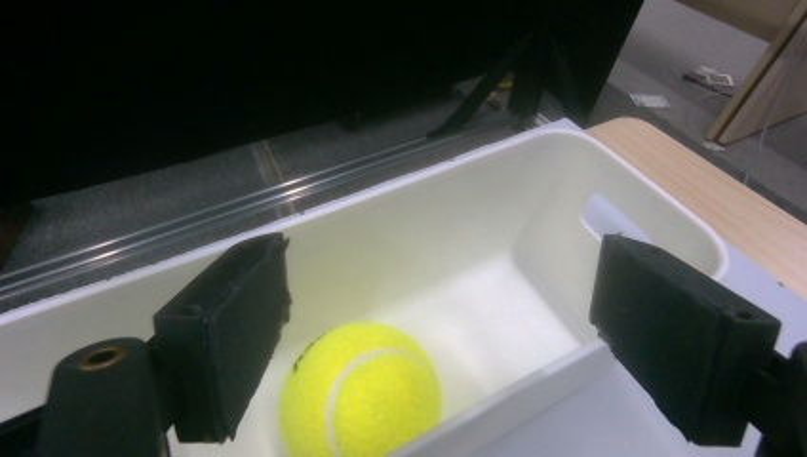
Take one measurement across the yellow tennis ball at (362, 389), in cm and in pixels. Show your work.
Real span ~ 6.2 cm
Edges: (282, 389), (440, 389)
Span in pixels = 440 - 282 = 158 px
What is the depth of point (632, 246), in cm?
8.8
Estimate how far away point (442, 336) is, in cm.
23.0
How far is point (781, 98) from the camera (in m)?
1.34
